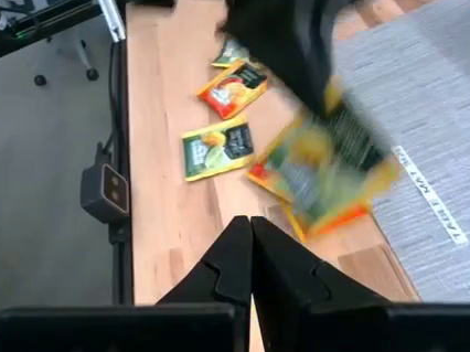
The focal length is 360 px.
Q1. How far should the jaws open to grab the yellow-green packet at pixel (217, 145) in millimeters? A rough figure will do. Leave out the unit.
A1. 77

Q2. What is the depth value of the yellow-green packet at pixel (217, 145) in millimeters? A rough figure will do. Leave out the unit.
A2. 394

